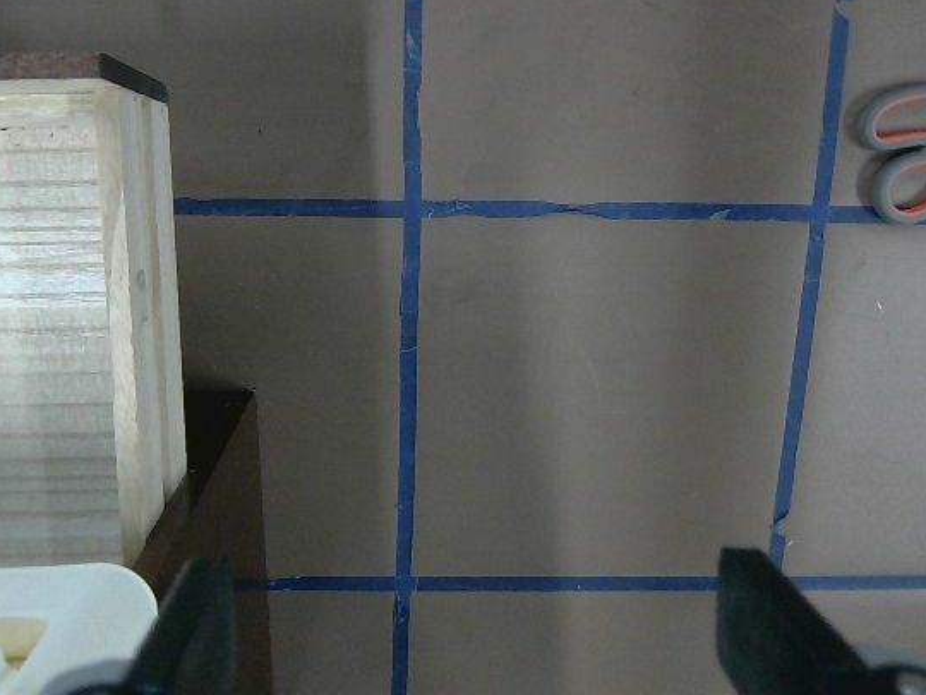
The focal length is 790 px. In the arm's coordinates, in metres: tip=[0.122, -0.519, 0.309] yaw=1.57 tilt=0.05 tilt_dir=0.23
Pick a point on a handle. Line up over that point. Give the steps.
Handle: at (923, 158)
Going straight down, the gripper lands at: (425, 304)
Offset right in the picture ~ 0.288 m
Offset up in the picture ~ 0.080 m
Picture right, in the arm's axes = (cos(yaw), sin(yaw)) = (cos(1.57), sin(1.57)) = (0.001, 1.000)
Picture up, in the arm's axes = (-sin(yaw), cos(yaw)) = (-1.000, 0.001)
Move = offset right * picture right + offset up * picture up = 0.288 * (0.001, 1.000) + 0.080 * (-1.000, 0.001) = (-0.080, 0.288) m
New position = tip + move = (0.122, -0.519) + (-0.080, 0.288) = (0.042, -0.231) m
Distance to move = sqrt((-0.080)**2 + 0.288**2) = 0.299 m
Already lined up (within 0.02 m)? 0.299 >= 0.02, so no
